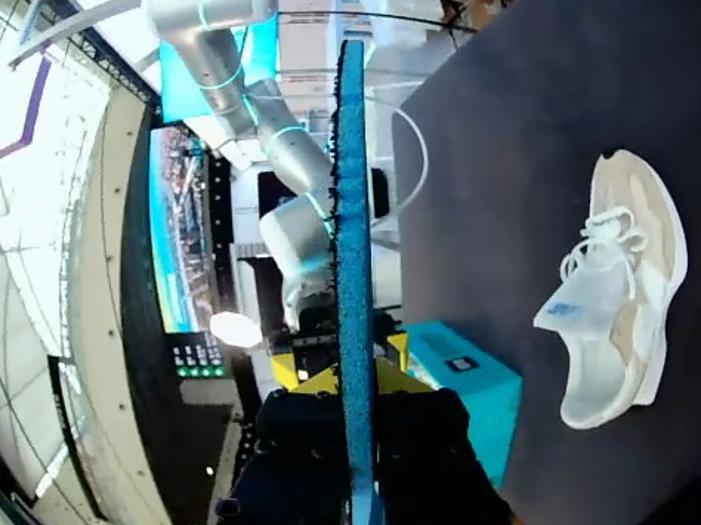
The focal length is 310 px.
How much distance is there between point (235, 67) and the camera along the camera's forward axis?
18.03 inches

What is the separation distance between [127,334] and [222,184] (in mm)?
3746

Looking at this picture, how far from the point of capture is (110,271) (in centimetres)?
433.5

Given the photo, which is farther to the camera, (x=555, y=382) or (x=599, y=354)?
(x=555, y=382)

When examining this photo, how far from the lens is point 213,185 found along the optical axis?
20.406 feet

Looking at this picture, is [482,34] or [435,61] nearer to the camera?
[482,34]

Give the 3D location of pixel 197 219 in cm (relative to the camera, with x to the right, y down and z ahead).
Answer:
(-317.6, -84.1, 589.7)

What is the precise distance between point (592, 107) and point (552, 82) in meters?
0.084

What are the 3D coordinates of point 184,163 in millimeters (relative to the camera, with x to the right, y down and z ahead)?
(-3525, -2016, 5685)

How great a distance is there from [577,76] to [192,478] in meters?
7.994

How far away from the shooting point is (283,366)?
257 millimetres

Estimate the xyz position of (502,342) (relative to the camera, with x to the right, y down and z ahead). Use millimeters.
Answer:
(279, 153, 521)

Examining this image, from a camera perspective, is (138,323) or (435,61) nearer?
(435,61)

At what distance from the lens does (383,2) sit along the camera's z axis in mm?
1429

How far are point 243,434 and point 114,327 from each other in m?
3.952

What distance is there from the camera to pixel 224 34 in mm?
365

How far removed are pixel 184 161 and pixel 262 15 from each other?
6.610 m

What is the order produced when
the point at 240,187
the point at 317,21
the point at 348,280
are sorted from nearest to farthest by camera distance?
the point at 348,280
the point at 317,21
the point at 240,187

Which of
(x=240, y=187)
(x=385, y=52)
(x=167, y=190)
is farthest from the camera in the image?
(x=240, y=187)

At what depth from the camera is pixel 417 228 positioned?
2.938 ft

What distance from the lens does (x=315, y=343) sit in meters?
0.318

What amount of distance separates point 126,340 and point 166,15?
6083 mm

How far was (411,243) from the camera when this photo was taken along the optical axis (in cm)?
94.9
